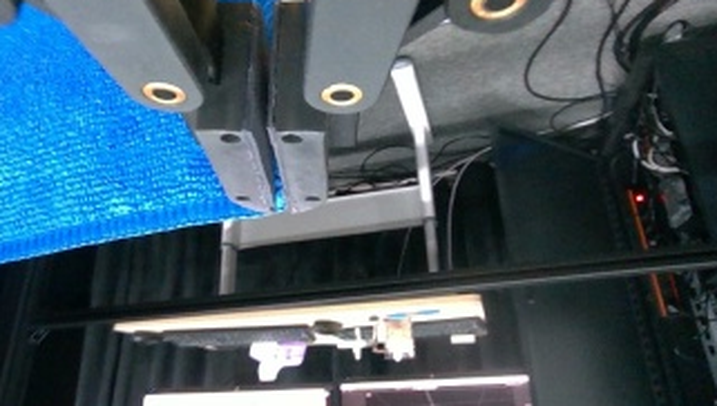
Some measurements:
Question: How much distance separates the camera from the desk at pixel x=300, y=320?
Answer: 1.25 metres

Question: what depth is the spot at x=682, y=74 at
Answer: 1.28 metres

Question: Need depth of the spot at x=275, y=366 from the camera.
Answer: 1.47 metres

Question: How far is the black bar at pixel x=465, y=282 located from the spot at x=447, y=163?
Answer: 1.14 metres

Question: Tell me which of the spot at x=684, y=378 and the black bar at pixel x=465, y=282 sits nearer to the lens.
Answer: the black bar at pixel x=465, y=282

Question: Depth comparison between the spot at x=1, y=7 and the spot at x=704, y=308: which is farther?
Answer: the spot at x=704, y=308

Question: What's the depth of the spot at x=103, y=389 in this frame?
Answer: 2.19 metres

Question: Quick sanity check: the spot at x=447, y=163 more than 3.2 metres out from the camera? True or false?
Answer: false

